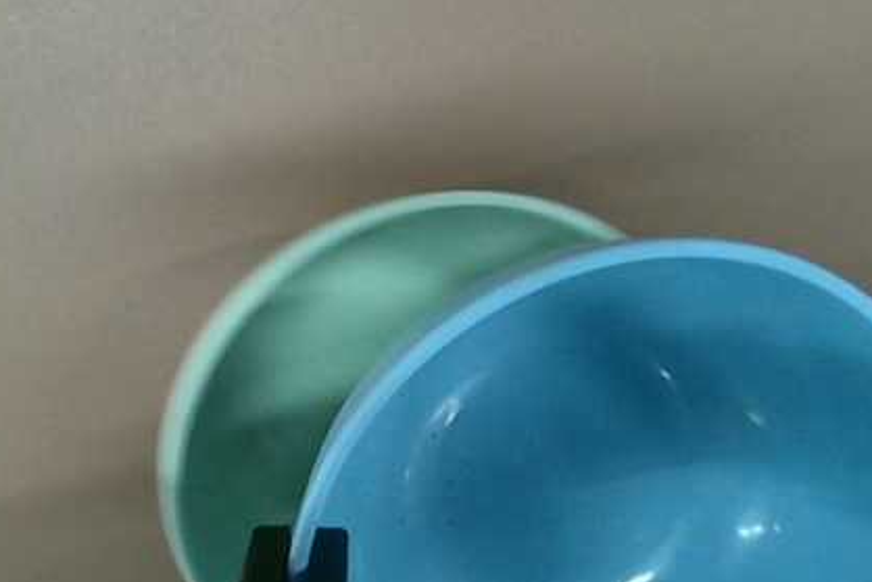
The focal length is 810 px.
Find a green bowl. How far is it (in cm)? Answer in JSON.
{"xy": [265, 378], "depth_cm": 22.4}
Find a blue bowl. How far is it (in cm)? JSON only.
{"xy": [664, 466], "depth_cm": 18.1}
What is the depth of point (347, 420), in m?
0.142
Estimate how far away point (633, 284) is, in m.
0.163
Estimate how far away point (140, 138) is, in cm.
22.3
